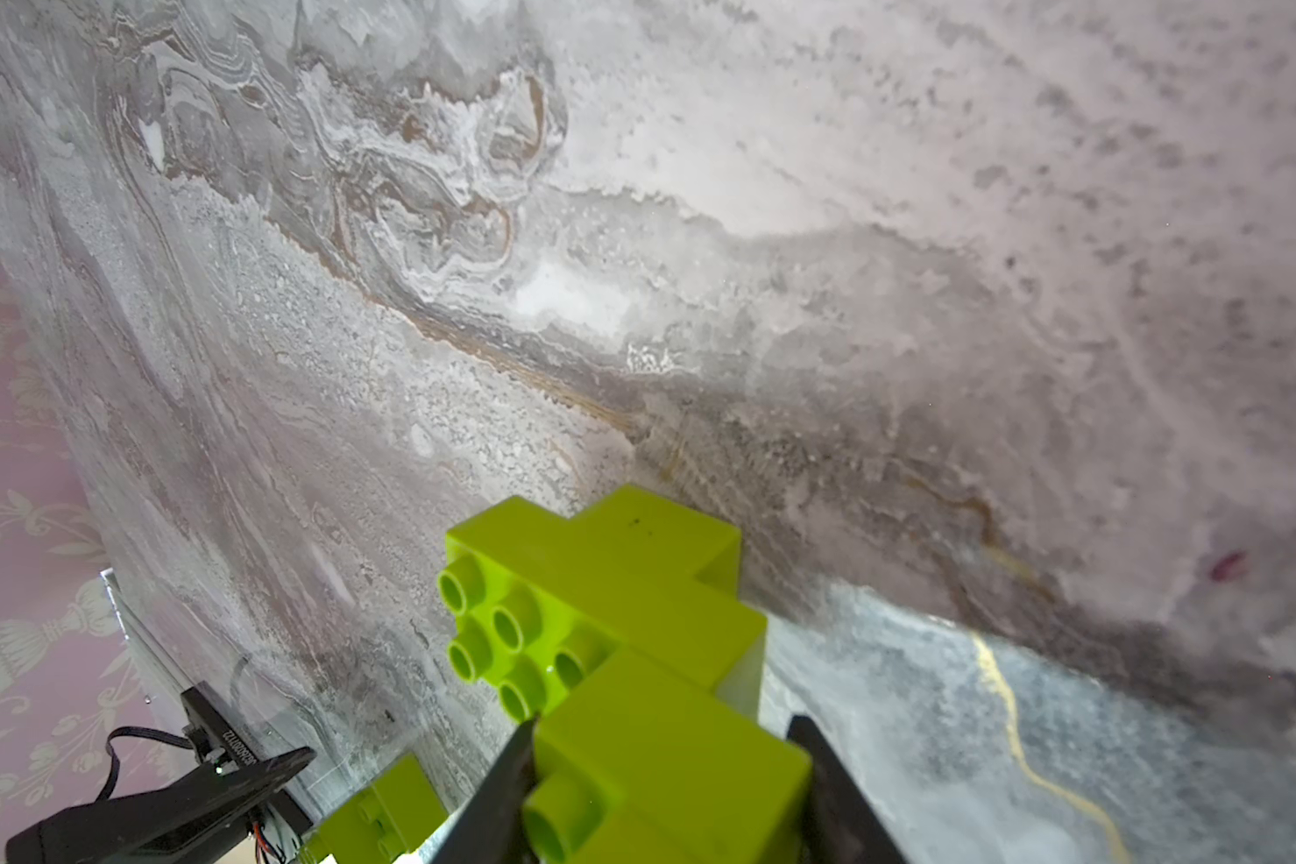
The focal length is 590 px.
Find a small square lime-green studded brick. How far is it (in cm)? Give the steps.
Location: (642, 746)
Edge pixels: (535, 748), (802, 802)
Apparent span = sqrt((802 - 535)**2 + (802 - 748)**2) = 272 px
Physical span ~ 3.5 cm
Depth = focal length * physical span / apparent span = 590 * 3.5 / 272 = 7.6 cm
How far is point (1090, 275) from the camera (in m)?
0.079
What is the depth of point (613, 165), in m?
0.117
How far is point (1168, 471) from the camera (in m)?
0.080
